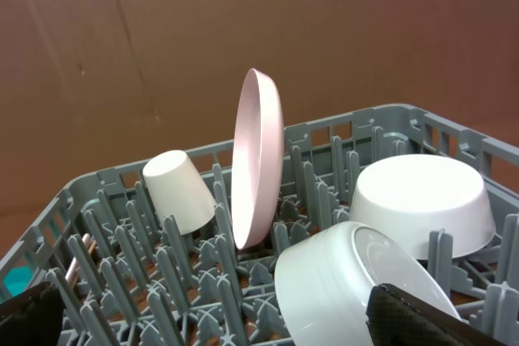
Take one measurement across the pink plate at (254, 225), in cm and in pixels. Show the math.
Real size ≈ 15.3 cm
Edges: (250, 245), (264, 75)
Size in pixels = √((264 - 250)² + (245 - 75)²) = 171 px
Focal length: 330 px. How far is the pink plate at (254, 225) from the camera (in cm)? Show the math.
Distance = focal length · real size / size in pixels = 330 · 15.3 / 171 = 29.5 cm
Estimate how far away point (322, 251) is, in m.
0.189
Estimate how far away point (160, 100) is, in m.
0.583
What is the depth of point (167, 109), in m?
0.590
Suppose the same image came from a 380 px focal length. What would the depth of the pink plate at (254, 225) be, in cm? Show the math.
Distance = focal length · real size / size in pixels = 380 · 15.3 / 171 = 34.0 cm
